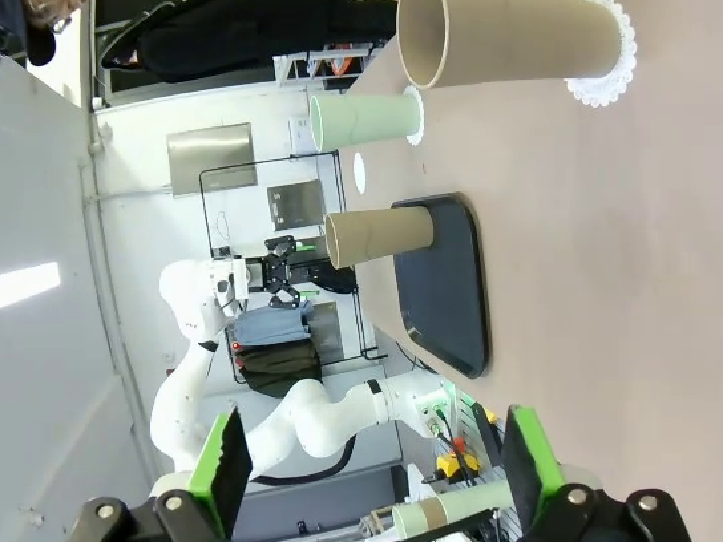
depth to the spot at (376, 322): 1.21 meters
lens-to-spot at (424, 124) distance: 0.71 meters
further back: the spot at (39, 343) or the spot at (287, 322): the spot at (287, 322)
